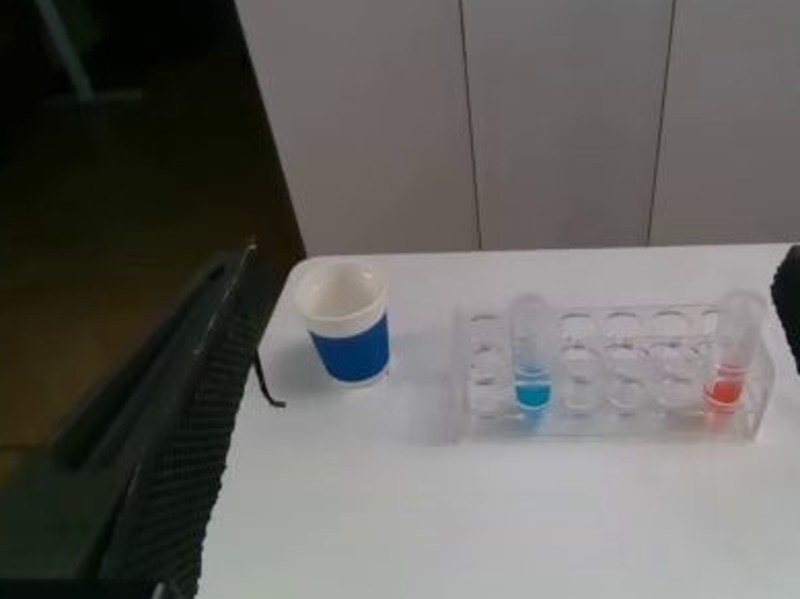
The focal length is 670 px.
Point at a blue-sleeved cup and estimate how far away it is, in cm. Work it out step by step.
Position in the image: (344, 289)
Endpoints: (340, 262), (345, 383)
Size in the image = sqrt((345 - 340)^2 + (383 - 262)^2) = 121 px
True size ≈ 10.5 cm
Depth = focal length * true size / size in the image = 670 * 10.5 / 121 = 58.1 cm
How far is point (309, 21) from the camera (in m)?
1.191
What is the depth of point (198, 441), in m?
0.087
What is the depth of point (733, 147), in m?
1.273
